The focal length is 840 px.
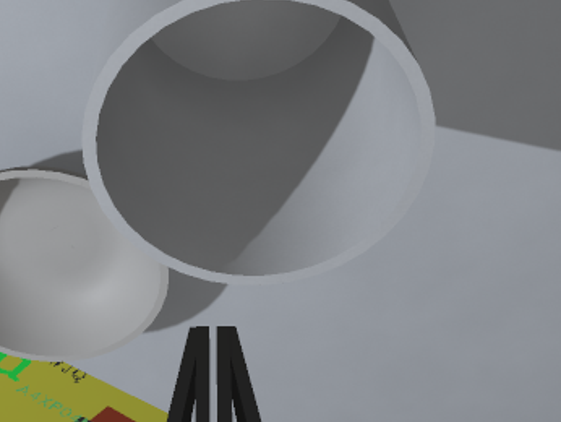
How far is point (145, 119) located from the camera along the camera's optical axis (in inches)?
9.03

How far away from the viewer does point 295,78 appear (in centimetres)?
27.2

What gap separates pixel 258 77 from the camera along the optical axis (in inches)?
11.04

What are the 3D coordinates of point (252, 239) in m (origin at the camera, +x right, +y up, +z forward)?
(-0.007, -0.007, 0.211)

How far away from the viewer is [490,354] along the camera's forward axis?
0.373m

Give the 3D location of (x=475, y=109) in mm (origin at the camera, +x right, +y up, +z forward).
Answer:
(68, 35, 299)

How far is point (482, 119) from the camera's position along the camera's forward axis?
0.302 metres

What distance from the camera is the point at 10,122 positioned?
0.287 meters

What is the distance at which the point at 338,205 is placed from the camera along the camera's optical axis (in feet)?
0.694

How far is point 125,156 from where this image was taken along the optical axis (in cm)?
20.4
